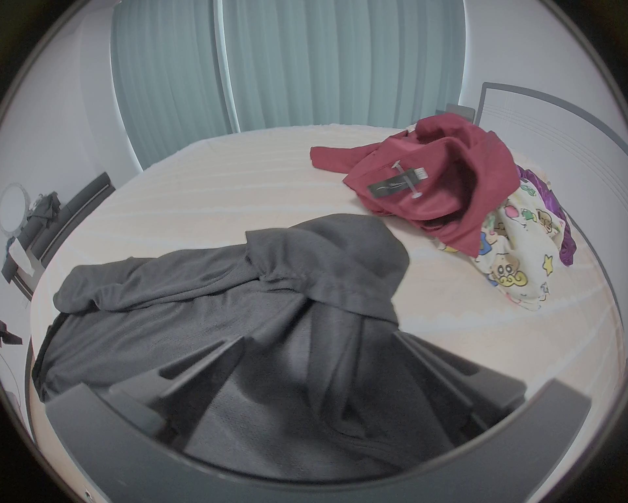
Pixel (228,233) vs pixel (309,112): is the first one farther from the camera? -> no
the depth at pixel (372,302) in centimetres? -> 11.6
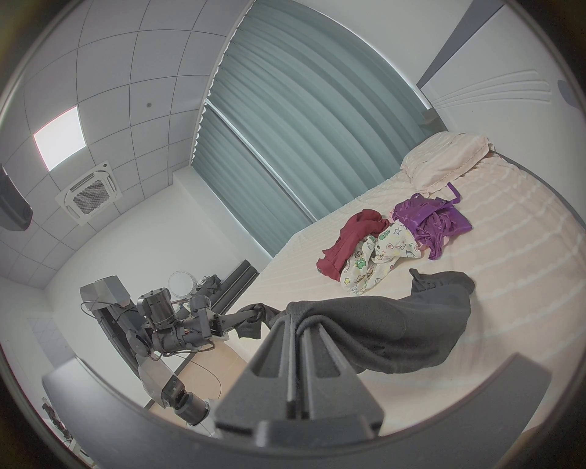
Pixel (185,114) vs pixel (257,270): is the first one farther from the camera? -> no
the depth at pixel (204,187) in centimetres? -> 300.9
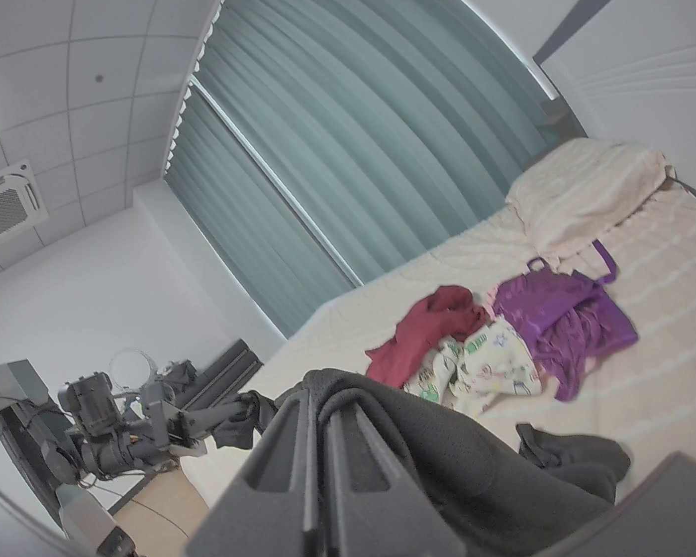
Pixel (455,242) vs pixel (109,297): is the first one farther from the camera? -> no
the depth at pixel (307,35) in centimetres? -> 125.0
